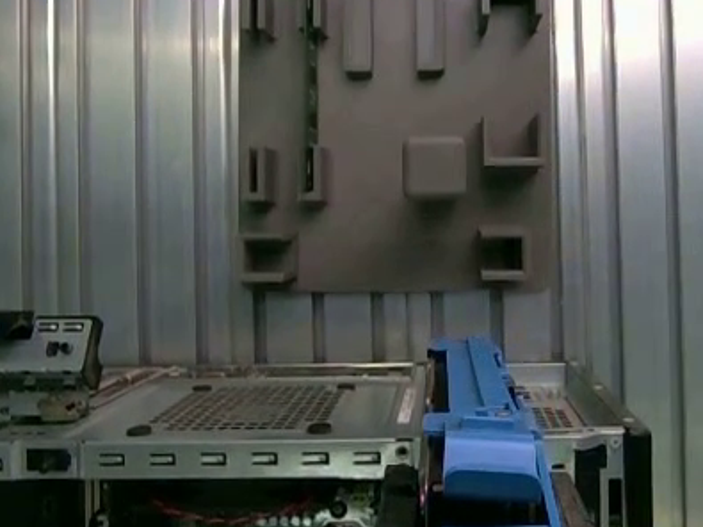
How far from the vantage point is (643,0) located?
1.456ft

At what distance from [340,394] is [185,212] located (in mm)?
181

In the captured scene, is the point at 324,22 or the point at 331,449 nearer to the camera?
the point at 331,449

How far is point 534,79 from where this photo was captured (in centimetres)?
44.6

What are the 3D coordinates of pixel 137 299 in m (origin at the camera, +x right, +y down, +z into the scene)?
(-0.142, 0.024, 0.497)

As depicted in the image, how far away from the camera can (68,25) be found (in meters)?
0.496

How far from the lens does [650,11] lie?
444mm

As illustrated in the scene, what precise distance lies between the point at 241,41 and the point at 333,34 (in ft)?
0.205

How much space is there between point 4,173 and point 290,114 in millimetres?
203

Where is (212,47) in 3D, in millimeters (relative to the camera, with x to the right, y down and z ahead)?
(-93, -147, 483)

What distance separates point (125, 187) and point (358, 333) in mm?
187

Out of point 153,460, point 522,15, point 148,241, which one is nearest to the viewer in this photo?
point 153,460

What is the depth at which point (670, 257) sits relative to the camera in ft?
1.479

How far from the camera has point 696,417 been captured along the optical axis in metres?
0.451

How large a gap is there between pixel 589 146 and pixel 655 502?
24.2 centimetres

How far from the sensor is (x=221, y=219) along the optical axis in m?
0.487

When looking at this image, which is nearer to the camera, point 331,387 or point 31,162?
point 331,387

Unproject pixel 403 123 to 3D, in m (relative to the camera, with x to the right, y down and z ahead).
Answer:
(0.034, -0.092, 0.459)

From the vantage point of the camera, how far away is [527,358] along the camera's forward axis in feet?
1.521

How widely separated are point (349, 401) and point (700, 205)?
267 mm

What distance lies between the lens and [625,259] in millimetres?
452

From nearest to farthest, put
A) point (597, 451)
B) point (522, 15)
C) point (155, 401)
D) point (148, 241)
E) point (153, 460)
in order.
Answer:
1. point (597, 451)
2. point (153, 460)
3. point (155, 401)
4. point (522, 15)
5. point (148, 241)

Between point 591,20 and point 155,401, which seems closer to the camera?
point 155,401
